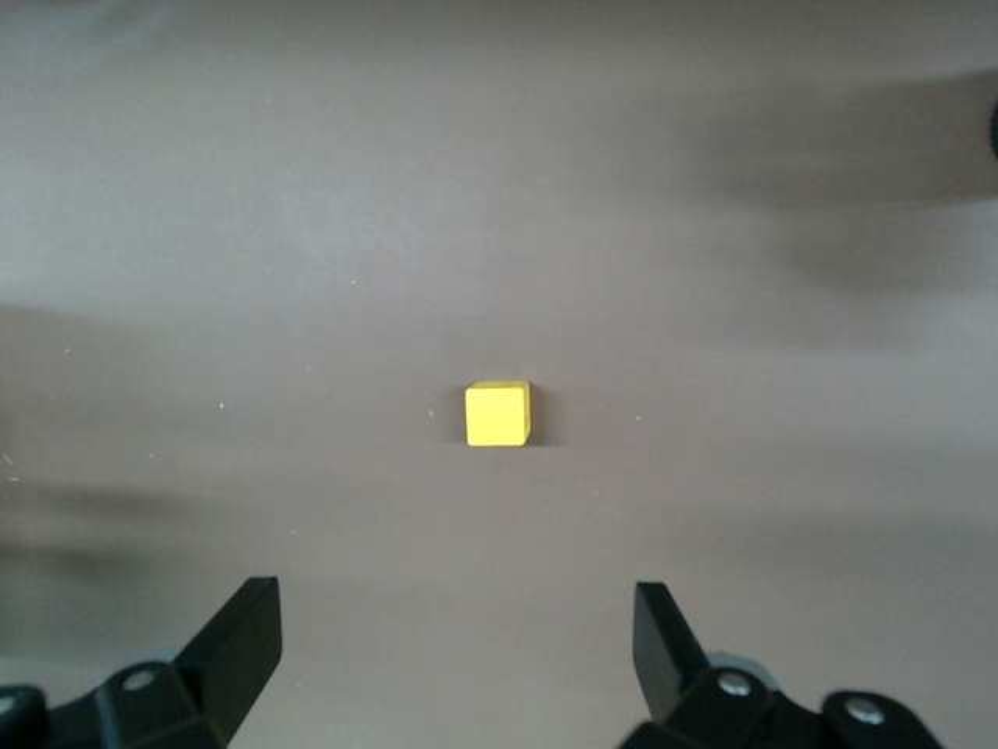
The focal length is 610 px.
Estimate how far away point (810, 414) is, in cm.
51.4
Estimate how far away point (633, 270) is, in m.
0.53
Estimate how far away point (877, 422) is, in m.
0.51
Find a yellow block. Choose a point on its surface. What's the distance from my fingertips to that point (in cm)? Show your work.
Where the fingertips would meet: at (463, 596), depth ≈ 16.4 cm
Yellow block: at (496, 406), depth ≈ 51.1 cm
Forward = object depth - fingertip depth = 51.1 - 16.4 = 34.7 cm
Right of the fingertips ≈ 0.6 cm
Down from the fingertips ≈ -3.5 cm
Total distance = √(forward² + right² + down²) = √(34.7² + 0.6² + (-3.5)²) = 34.9 cm
